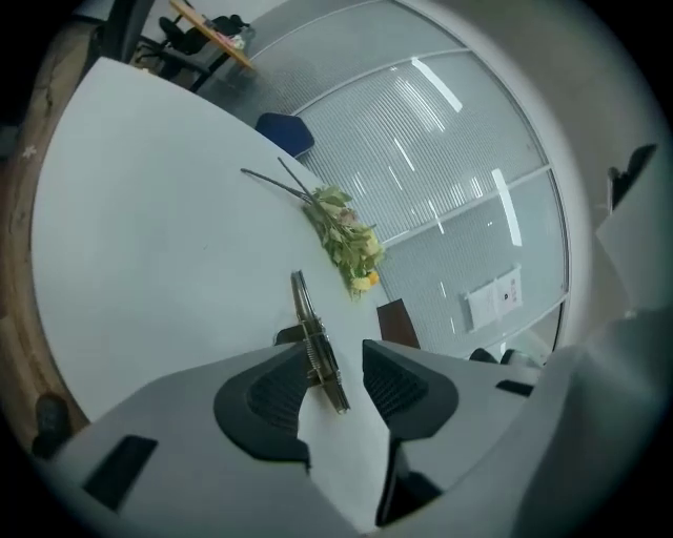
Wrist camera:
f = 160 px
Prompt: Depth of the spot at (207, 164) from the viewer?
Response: ~12.3 centimetres

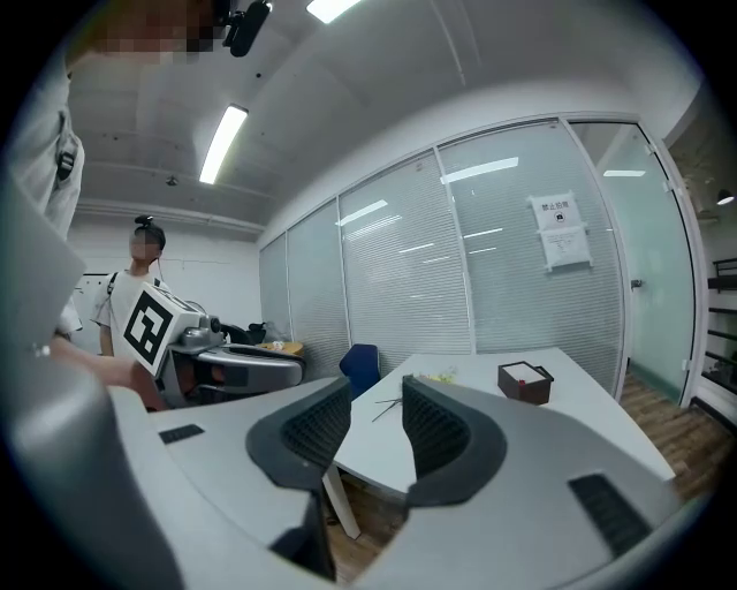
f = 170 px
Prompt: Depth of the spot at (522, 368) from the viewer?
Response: ~54.1 centimetres

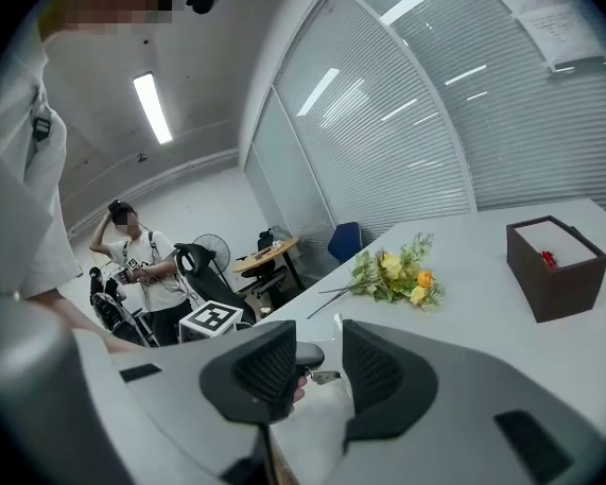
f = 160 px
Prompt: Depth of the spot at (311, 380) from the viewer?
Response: ~24.4 centimetres

